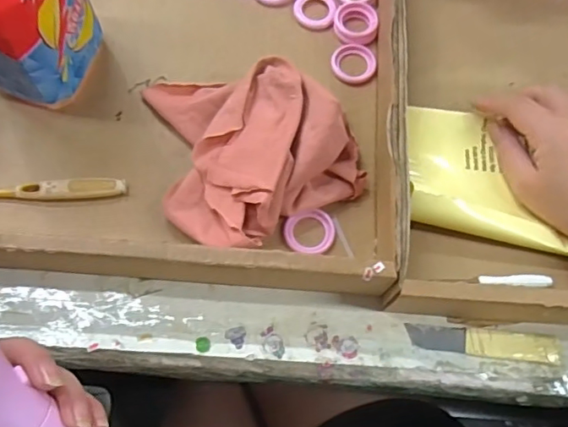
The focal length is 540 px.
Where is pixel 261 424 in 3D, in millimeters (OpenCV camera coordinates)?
(-25, 233, 587)

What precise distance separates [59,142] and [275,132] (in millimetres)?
176

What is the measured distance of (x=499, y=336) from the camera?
1.250ft

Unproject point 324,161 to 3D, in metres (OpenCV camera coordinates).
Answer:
(0.029, -0.037, 0.388)

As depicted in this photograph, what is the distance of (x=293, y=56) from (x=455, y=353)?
27.4 centimetres

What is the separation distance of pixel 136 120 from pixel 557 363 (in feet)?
1.195

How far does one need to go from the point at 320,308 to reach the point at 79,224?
0.187 meters

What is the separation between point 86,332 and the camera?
0.375 m

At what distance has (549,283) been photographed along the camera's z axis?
15.36 inches

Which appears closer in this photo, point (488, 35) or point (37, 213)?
point (37, 213)

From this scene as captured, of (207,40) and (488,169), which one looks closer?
(488,169)

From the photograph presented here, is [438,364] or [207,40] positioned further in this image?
[207,40]

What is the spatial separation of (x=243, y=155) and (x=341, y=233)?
9.2 centimetres

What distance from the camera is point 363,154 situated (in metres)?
0.430

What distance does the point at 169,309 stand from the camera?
384 mm

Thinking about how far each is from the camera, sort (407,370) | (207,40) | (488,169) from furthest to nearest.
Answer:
(207,40) > (488,169) > (407,370)

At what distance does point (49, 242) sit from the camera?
341 millimetres

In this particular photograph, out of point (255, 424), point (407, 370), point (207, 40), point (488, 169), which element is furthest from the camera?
point (255, 424)

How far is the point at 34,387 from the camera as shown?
246mm

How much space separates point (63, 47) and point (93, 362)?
0.228 m

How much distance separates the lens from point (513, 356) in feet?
1.235

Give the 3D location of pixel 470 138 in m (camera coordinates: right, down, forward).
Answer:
(0.149, -0.060, 0.437)

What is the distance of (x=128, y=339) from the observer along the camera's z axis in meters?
0.372
